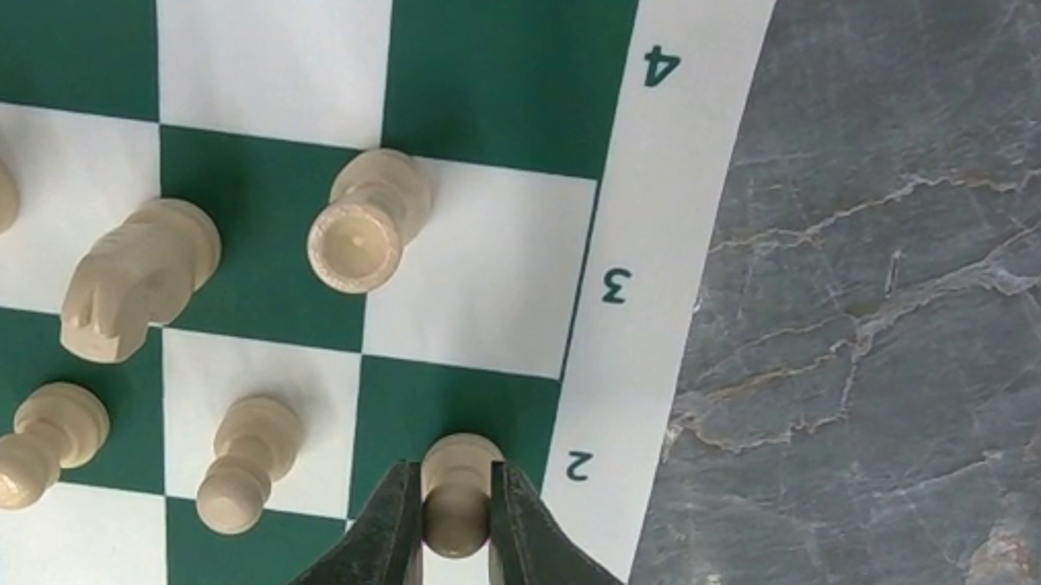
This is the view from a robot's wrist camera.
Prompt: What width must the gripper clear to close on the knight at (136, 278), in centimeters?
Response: Looks like 1.6 centimeters.

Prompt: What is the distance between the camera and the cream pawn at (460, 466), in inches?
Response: Approximately 5.9 inches.

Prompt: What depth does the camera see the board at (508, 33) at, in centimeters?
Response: Around 13.8 centimeters.

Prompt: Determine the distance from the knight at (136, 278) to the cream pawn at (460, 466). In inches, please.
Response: I'd say 2.4 inches.

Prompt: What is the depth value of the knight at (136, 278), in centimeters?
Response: 12.6 centimeters, roughly.

